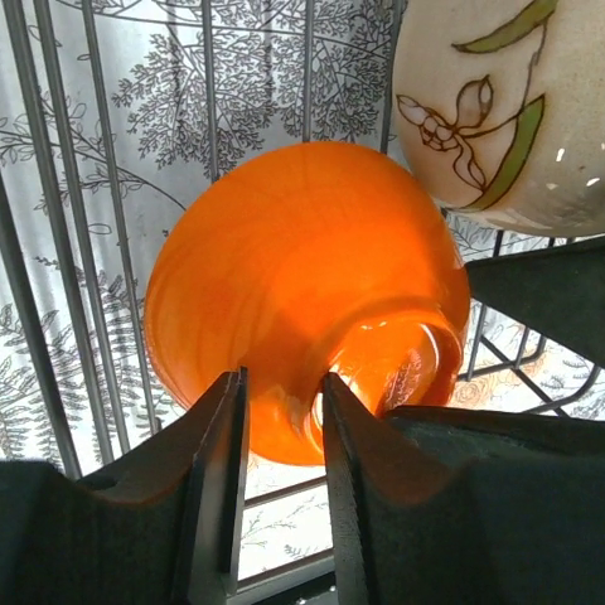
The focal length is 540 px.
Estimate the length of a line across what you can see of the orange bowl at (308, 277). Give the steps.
Actual span ≈ 10.4 cm
Edge pixels: (157, 373), (450, 233)
Span in pixels = √((450 - 157)² + (373 - 233)²) = 325 px
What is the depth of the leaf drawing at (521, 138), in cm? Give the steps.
Actual span ≈ 3.6 cm
Edge pixels: (484, 208), (544, 96)
Span in pixels = √((544 - 484)² + (208 - 96)²) = 127 px
Depth = focal length · actual span / span in pixels = 540 · 3.6 / 127 = 15.3 cm
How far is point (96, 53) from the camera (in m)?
0.158
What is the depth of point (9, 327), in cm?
18.8
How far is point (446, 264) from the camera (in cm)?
16.7
